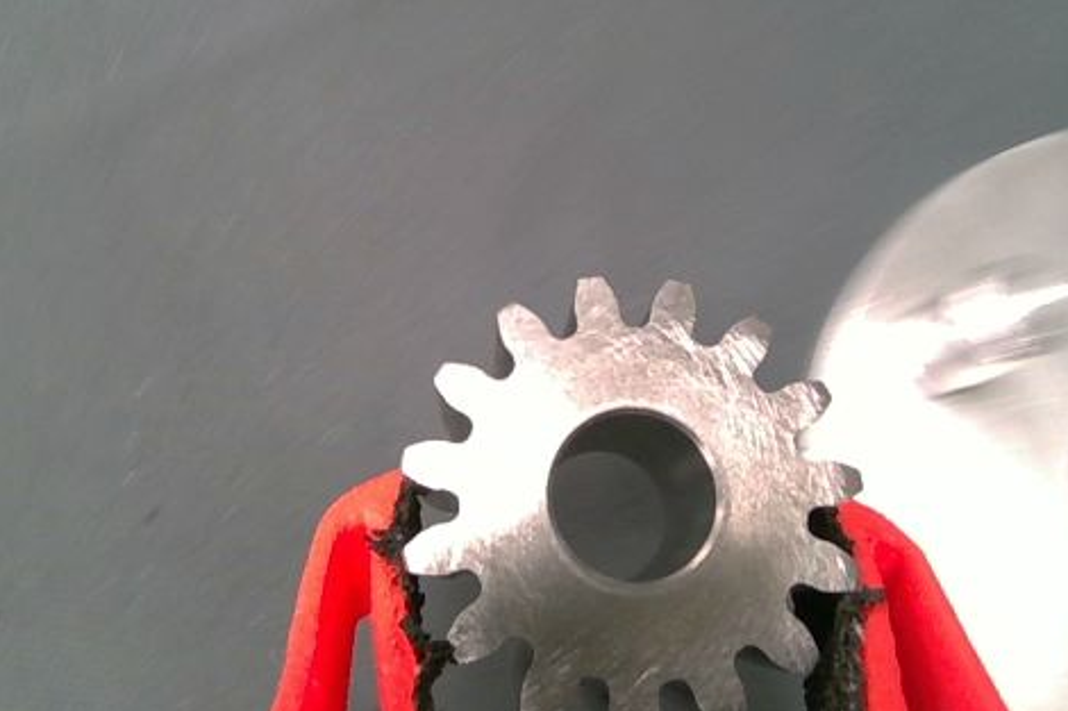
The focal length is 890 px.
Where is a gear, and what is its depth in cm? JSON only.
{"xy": [637, 637], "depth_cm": 7.5}
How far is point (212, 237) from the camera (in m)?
0.154
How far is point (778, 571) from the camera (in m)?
0.077
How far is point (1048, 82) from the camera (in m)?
0.168
